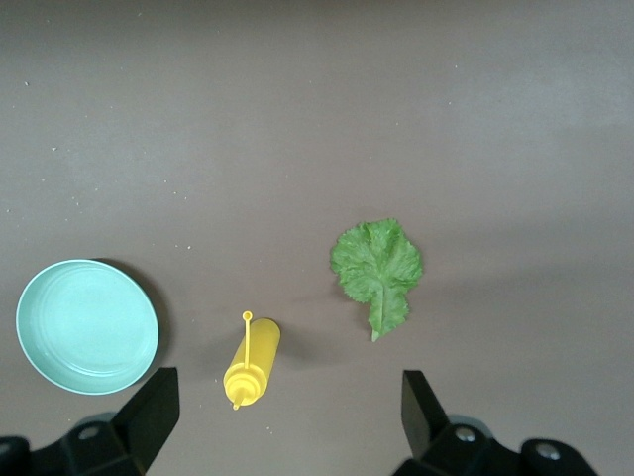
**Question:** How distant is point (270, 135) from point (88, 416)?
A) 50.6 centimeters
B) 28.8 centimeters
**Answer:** A)

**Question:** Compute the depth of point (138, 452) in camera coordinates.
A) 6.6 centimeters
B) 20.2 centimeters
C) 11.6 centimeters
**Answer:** C)

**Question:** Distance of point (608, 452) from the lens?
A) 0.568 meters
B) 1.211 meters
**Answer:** A)

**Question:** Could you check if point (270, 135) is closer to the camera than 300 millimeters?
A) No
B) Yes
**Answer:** A)

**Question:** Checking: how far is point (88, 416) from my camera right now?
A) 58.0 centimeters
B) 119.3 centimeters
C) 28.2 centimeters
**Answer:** A)

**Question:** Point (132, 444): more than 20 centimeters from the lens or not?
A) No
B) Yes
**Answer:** A)

